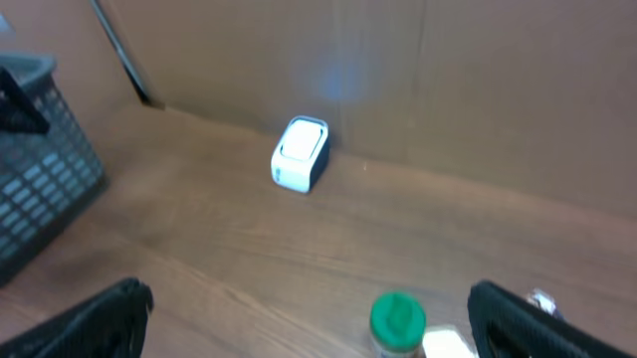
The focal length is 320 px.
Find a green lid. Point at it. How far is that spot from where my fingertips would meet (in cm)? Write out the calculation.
Where the fingertips would meet: at (314, 296), depth ≈ 9.5 cm
Green lid: at (399, 317), depth ≈ 38.0 cm
Ahead = object depth − fingertip depth = 38.0 − 9.5 = 28.5 cm
Right of the fingertips ≈ 9.9 cm
Down from the fingertips ≈ 13.1 cm
Total distance = √(ahead² + right² + down²) = √(28.5² + 9.9² + 13.1²) = 32.9 cm
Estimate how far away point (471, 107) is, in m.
0.533
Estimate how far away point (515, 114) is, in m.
0.508
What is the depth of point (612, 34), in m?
0.391
